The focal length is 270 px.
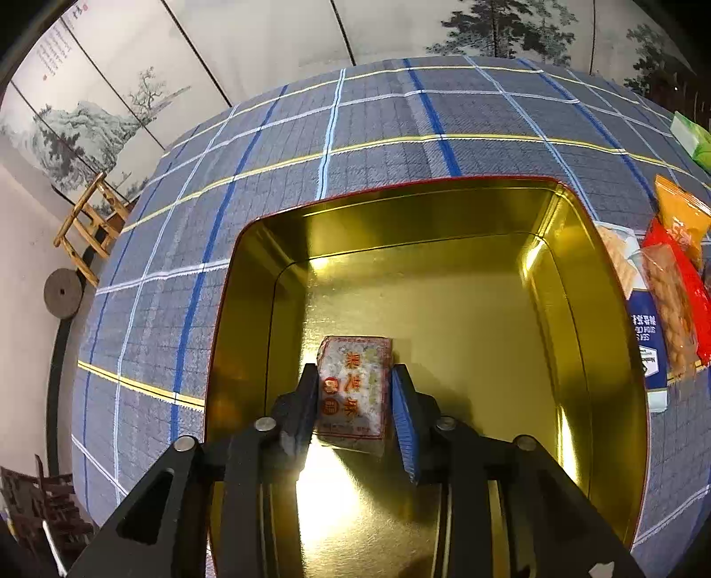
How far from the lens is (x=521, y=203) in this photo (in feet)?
0.382

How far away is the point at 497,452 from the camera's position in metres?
0.062

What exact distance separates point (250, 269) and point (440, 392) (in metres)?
0.115

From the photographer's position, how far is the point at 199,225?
23.4 cm

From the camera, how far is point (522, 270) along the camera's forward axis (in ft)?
0.445

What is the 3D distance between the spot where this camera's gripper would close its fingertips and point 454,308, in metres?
0.063

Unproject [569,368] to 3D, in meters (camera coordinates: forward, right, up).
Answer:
(0.107, 0.112, -0.035)

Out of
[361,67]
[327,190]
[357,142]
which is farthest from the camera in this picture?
[361,67]

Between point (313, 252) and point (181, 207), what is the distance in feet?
0.740

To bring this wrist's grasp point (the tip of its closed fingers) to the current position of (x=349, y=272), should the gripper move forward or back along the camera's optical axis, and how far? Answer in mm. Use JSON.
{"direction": "forward", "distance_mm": 32}

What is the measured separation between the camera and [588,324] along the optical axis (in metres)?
0.098

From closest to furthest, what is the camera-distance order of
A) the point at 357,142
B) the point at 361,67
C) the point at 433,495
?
the point at 433,495, the point at 357,142, the point at 361,67

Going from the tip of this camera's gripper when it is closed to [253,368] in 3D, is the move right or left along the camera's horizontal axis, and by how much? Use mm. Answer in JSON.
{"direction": "left", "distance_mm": 51}

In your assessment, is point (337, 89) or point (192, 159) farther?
point (192, 159)

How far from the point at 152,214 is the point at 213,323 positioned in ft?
0.831

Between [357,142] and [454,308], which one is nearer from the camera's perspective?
[454,308]

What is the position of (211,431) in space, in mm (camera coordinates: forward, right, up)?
(95, -60, -54)

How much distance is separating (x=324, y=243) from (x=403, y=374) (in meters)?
0.089

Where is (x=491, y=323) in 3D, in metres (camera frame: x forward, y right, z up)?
(0.130, 0.072, -0.011)

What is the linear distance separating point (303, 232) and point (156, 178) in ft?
1.410

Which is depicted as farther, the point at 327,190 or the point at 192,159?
the point at 192,159

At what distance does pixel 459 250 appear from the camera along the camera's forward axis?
150 mm

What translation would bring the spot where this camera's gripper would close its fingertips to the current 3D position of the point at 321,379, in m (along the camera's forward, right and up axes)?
(-0.020, -0.013, 0.003)

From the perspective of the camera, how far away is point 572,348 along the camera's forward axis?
0.360 feet

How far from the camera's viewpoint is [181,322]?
0.617 feet

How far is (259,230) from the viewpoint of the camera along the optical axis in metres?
0.136

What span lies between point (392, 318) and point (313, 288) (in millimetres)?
51
